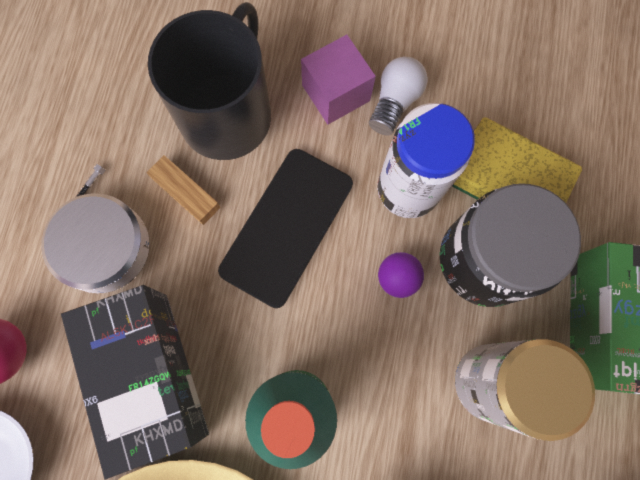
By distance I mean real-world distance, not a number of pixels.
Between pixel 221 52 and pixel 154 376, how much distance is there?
0.29 meters

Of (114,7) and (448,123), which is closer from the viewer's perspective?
(448,123)

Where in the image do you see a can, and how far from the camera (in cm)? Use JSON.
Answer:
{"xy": [95, 243], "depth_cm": 47.3}

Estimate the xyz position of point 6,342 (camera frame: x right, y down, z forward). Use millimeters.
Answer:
(-253, 83, 445)

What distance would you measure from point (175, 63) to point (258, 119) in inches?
3.45

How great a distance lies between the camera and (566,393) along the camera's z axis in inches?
14.43

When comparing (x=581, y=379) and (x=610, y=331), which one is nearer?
(x=581, y=379)

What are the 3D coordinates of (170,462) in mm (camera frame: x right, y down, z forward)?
(-121, 181, 449)

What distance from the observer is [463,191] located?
20.46 inches

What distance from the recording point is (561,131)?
1.765 ft

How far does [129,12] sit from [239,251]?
0.905 feet

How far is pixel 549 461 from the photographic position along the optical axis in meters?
0.47

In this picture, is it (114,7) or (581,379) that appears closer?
(581,379)

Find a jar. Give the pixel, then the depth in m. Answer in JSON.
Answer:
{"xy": [510, 246], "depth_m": 0.410}

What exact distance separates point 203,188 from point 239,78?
11.6 cm

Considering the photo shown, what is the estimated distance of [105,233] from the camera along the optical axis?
0.47 m

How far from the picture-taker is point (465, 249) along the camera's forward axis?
42.7cm

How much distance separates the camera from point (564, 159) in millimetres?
502

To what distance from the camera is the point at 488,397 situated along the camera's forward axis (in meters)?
0.39
